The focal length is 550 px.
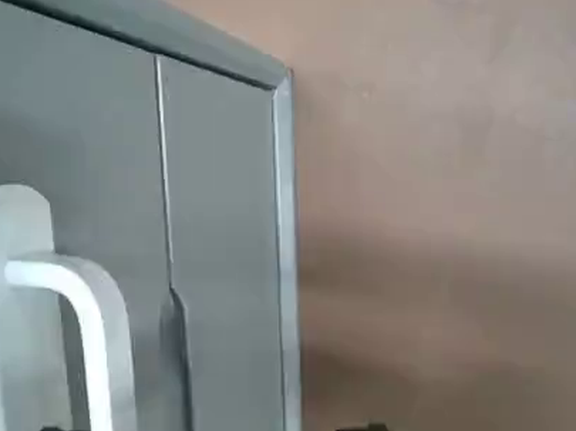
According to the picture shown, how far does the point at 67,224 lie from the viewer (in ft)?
0.572

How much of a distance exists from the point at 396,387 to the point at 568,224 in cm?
15.2

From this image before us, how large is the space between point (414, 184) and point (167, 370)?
8.14 inches

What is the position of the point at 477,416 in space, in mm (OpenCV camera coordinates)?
(127, 135, 365)

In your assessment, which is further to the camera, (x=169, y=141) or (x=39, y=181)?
(x=169, y=141)

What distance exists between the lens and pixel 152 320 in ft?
0.737

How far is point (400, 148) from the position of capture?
36.5 cm

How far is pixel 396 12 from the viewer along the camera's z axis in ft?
1.179

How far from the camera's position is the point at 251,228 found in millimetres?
332

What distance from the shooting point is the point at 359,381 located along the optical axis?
387 mm

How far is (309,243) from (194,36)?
0.590 ft

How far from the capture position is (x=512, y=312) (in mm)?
354

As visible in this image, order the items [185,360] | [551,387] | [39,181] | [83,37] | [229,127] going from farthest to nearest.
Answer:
[551,387] > [229,127] > [185,360] > [83,37] > [39,181]

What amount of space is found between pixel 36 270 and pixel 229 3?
297mm

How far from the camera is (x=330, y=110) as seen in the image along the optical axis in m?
0.377

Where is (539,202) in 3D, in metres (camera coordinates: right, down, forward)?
(0.152, -0.007, 0.344)

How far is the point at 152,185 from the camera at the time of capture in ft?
0.743

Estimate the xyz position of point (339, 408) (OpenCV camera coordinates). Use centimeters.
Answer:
(3.7, 14.1, 39.4)

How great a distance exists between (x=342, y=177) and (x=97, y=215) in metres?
0.216

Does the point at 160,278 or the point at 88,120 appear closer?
the point at 88,120

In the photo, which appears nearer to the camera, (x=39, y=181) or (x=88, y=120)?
(x=39, y=181)

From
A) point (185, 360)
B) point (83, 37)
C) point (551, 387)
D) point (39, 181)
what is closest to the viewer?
point (39, 181)

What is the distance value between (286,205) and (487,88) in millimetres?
143
